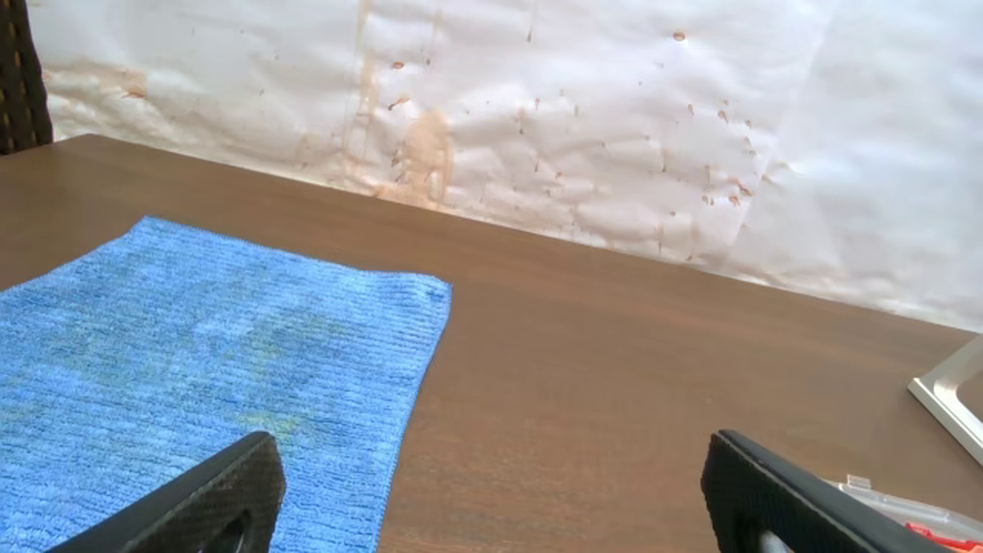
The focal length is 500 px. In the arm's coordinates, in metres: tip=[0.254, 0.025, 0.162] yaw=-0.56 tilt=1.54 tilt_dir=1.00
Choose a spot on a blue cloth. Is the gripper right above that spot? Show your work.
Blue cloth: pixel (195, 338)
Where the gripper would land: below the picture
Offset right in the picture ≈ -0.180 m
Offset up in the picture ≈ 0.200 m
Picture right, in the arm's axes = (cos(yaw), sin(yaw)) = (cos(-0.56), sin(-0.56)) = (0.847, -0.531)
Picture up, in the arm's axes = (-sin(yaw), cos(yaw)) = (0.531, 0.847)
Move = offset right * picture right + offset up * picture up = -0.180 * (0.847, -0.531) + 0.200 * (0.531, 0.847) = (-0.046, 0.265) m
Target = tip + move = (0.254, 0.025) + (-0.046, 0.265) = (0.208, 0.290) m
Distance to move = sqrt((-0.046)^2 + 0.265^2) = 0.269 m
Lined up (within 0.02 m)? 0.269 >= 0.02, so no
